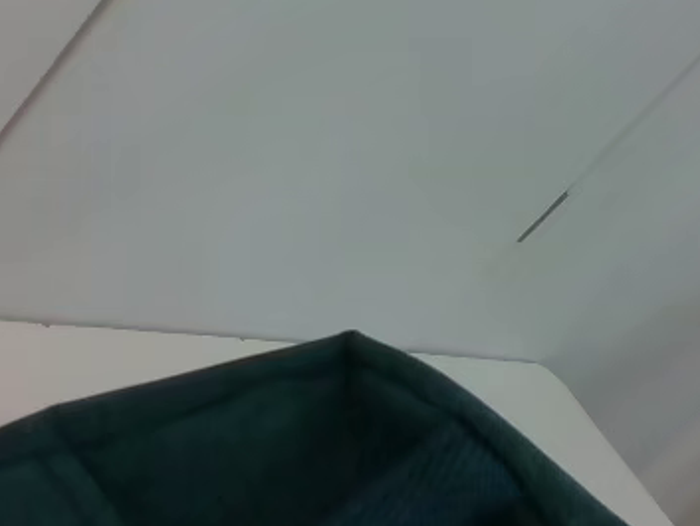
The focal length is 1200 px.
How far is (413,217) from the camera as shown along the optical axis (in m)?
0.644

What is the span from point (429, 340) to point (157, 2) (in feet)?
1.341

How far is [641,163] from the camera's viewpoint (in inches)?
29.45

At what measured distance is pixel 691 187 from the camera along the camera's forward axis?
2.707 feet

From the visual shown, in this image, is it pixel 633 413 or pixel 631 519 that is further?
pixel 633 413

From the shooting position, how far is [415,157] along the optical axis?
597 mm

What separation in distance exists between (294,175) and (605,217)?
303mm

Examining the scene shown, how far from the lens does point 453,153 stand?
61.4 centimetres

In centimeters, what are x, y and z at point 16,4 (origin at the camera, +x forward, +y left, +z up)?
(39.3, 10.7, 8.3)

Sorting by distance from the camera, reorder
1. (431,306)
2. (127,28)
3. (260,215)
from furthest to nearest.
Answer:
(431,306) > (260,215) > (127,28)

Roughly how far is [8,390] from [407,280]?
0.885 feet

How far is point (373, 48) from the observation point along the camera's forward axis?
0.509 meters

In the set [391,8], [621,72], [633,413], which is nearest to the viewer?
[391,8]

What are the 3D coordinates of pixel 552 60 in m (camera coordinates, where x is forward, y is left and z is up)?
(0.593, -0.100, 0.100)

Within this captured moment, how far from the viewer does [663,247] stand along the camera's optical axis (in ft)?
2.912

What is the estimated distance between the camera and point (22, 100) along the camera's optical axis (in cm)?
42.8

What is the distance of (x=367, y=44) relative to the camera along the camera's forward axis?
1.652 ft

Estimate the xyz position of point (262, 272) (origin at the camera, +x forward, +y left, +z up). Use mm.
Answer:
(606, 44, -5)

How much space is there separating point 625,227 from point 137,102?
0.449 meters

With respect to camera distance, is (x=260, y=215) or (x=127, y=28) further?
(x=260, y=215)

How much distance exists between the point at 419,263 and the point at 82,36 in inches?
12.33

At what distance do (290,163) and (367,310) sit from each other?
0.181 meters

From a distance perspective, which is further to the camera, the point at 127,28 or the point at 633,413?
the point at 633,413
